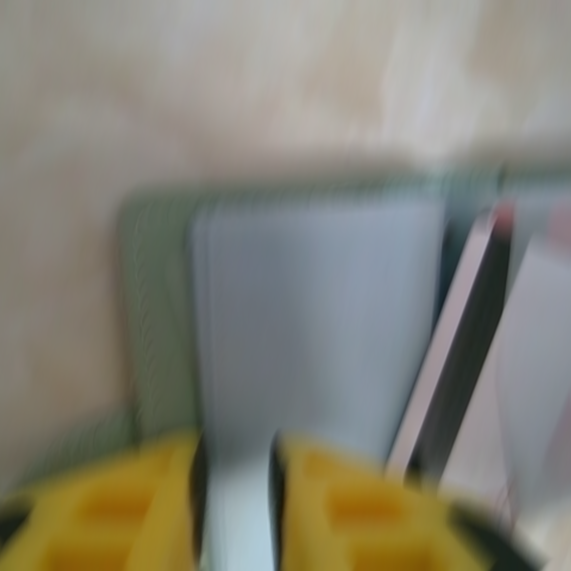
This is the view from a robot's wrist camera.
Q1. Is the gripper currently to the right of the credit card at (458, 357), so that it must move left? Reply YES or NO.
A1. NO

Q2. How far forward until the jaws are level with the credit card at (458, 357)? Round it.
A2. about 2 centimetres

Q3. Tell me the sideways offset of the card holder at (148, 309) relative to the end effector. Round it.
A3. 2 centimetres to the left

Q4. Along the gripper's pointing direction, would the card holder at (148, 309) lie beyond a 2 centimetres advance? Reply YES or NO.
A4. NO

